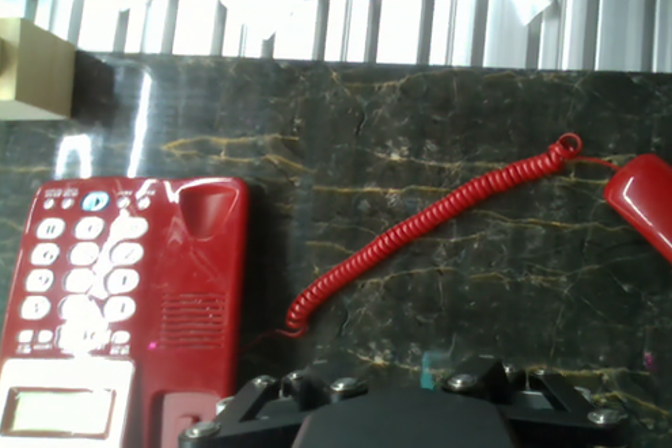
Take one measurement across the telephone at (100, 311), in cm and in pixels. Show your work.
Physical size ≈ 16.3 cm
Edges: (8, 305), (238, 322)
Size in pixels = √((238 − 8)² + (322 − 305)²) = 231 px
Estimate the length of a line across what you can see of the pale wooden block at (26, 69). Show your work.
Physical size ≈ 7.3 cm
Edges: (26, 21), (26, 118)
Size in pixels = 118 − 21 = 97 px
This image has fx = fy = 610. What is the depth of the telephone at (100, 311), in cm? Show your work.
Distance = focal length × physical size ÷ size in pixels = 610 × 16.3 ÷ 231 = 43.0 cm
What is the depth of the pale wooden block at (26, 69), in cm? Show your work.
Distance = focal length × physical size ÷ size in pixels = 610 × 7.3 ÷ 97 = 45.9 cm
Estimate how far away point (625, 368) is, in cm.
41.9
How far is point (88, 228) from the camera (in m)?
0.43
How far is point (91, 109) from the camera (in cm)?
48.0
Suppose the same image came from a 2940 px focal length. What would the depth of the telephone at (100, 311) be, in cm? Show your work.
Distance = focal length × physical size ÷ size in pixels = 2940 × 16.3 ÷ 231 = 207.5 cm
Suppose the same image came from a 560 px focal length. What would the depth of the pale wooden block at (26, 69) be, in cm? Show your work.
Distance = focal length × physical size ÷ size in pixels = 560 × 7.3 ÷ 97 = 42.1 cm
